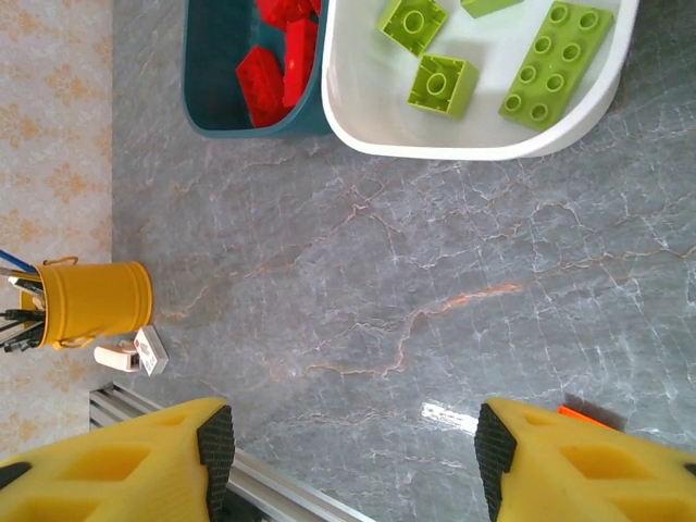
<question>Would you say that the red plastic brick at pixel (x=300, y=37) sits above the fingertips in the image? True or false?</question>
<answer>True</answer>
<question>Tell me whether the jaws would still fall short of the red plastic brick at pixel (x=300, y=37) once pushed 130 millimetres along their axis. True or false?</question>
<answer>True</answer>
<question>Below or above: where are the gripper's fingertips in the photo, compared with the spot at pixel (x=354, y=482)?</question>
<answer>Above</answer>
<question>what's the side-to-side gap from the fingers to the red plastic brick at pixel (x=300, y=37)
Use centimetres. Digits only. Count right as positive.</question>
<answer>-3.9</answer>
